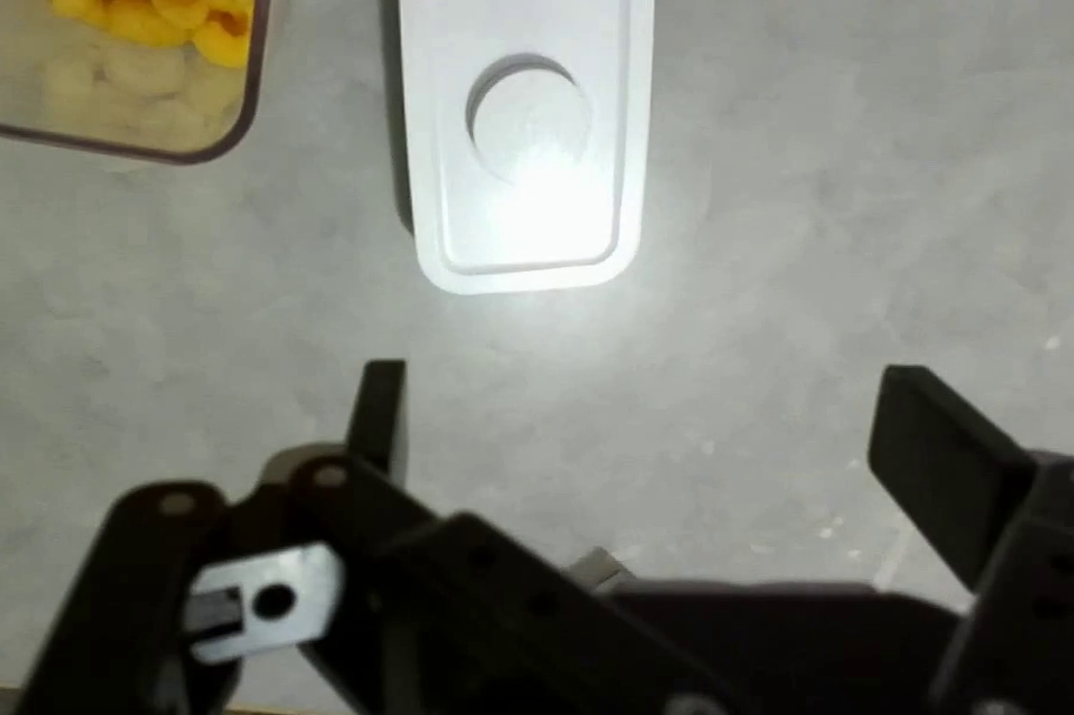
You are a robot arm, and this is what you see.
### Which would be harder to squeeze onto a nearly full shelf, the white lid or the round button at pixel x=529, y=119?
the white lid

### Would you advise leaving a smaller empty area for the round button at pixel x=529, y=119 than for the white lid on a desk?
yes

### If detections are sorted by top-left-origin y in descending order, which comes first, the white lid or the round button at pixel x=529, y=119?
the round button

### Sorting by position in the frame with the lowest in the image listed first, which of the white lid or the round button at pixel x=529, y=119 comes first?
the round button

